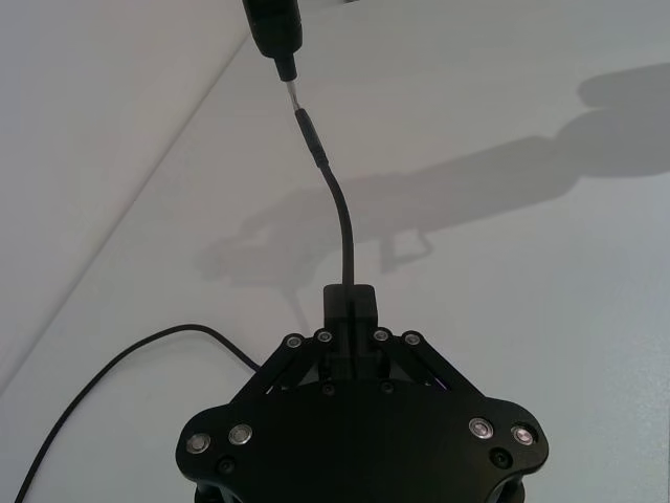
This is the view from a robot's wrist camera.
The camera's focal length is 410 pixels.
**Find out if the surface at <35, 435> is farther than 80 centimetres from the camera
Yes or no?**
no

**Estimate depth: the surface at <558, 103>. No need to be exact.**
approximately 35 centimetres

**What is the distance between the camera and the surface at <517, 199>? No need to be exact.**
approximately 30 centimetres

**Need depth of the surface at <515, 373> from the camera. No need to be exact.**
approximately 24 centimetres

